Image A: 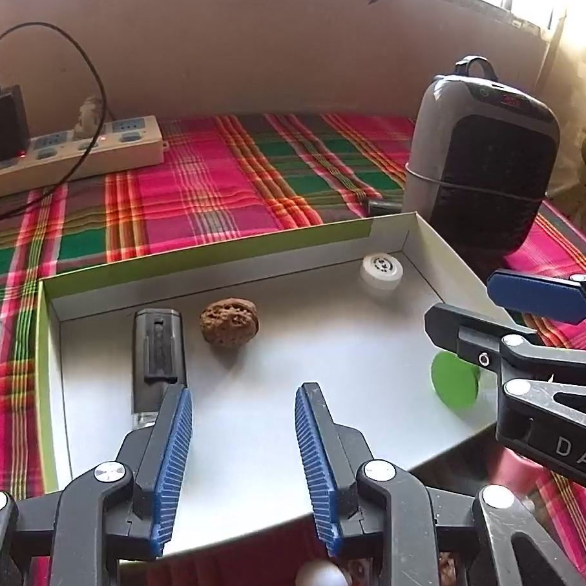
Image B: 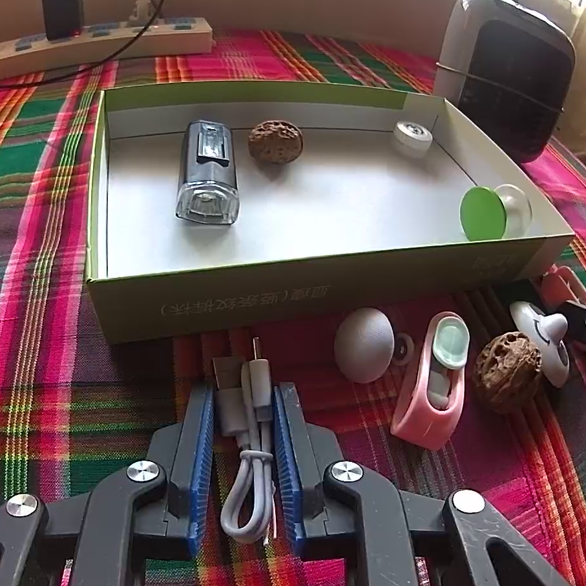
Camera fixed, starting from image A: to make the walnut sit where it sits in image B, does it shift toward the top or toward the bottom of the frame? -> toward the top
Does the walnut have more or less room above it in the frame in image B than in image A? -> less
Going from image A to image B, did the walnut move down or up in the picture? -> up
